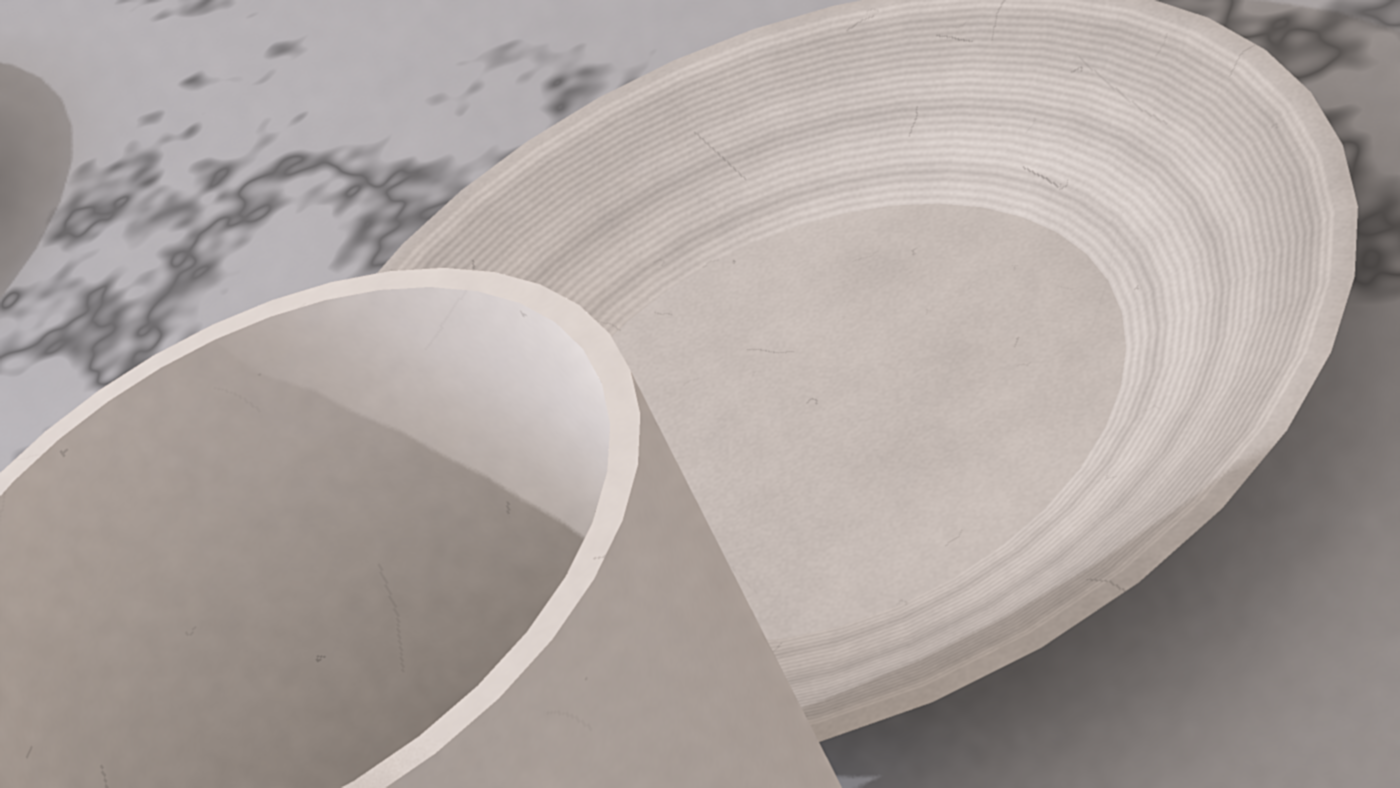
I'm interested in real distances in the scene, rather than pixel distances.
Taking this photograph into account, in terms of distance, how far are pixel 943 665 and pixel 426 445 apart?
0.259ft

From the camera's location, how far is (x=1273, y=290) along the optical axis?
1.175ft

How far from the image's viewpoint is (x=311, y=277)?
487mm

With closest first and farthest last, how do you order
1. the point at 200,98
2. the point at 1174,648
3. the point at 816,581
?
the point at 1174,648 → the point at 816,581 → the point at 200,98

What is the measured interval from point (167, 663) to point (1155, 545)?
124 mm

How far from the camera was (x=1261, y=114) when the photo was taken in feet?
1.261

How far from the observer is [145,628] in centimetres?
28.2

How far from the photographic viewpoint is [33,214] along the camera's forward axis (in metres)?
0.548

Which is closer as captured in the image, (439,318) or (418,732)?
(439,318)

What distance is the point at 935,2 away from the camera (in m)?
0.438

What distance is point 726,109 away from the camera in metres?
0.447

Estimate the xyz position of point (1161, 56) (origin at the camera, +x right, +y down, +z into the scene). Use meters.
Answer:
(0.074, -0.054, 0.406)

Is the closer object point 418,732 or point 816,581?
point 418,732

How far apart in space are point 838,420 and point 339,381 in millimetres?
129

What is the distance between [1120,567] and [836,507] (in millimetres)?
64

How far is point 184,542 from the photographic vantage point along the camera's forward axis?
283 millimetres

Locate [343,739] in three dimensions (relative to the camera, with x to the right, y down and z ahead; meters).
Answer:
(-0.043, 0.041, 0.305)
